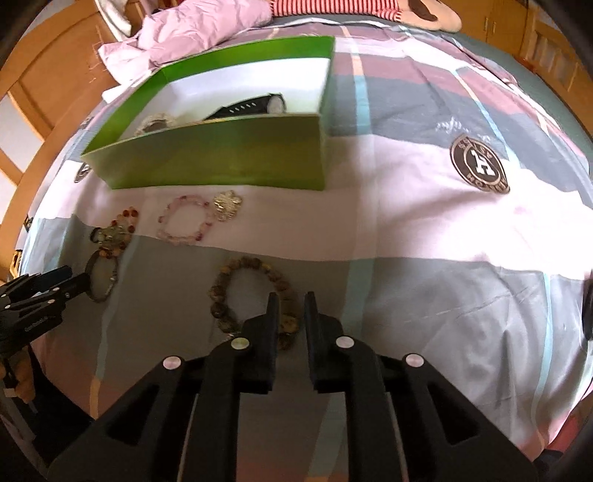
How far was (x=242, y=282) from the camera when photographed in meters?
0.154

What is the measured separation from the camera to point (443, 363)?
0.359ft

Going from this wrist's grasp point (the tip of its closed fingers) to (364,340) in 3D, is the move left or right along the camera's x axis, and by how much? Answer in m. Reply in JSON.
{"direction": "right", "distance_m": 0.043}

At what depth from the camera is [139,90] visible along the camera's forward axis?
22.0 centimetres

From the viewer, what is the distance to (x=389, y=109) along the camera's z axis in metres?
0.215

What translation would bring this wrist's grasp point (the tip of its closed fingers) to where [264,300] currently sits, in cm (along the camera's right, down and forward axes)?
(-2.0, 0.3, 1.7)

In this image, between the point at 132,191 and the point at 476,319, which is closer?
the point at 476,319

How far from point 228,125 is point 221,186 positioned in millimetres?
72

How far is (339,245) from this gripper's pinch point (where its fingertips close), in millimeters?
52

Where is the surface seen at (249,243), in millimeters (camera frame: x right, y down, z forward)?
(-32, 2, 166)

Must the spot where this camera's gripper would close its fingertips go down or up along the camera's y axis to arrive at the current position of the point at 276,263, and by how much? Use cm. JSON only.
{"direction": "up", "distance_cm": 2.1}

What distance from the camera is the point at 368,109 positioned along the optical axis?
21.8 cm

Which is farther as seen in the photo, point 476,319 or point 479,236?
point 479,236

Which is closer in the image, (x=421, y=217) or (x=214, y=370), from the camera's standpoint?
(x=214, y=370)

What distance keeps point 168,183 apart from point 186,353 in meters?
0.160

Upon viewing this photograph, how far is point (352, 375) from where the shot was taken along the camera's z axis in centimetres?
6.1

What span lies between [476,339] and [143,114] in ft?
1.494

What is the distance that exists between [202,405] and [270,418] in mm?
91

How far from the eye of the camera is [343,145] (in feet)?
0.645

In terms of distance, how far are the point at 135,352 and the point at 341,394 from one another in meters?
0.161

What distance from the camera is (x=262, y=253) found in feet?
0.529

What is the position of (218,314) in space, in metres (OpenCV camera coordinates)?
(-0.051, 0.050, 0.145)

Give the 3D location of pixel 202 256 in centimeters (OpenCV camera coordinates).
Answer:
(-7.1, 1.2, 16.7)

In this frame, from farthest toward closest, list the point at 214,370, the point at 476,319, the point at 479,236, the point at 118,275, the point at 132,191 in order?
the point at 132,191 > the point at 118,275 > the point at 479,236 > the point at 476,319 > the point at 214,370

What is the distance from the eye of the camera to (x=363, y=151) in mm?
190

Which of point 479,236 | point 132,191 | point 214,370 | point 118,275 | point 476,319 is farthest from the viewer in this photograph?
point 132,191

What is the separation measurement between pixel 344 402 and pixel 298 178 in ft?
0.518
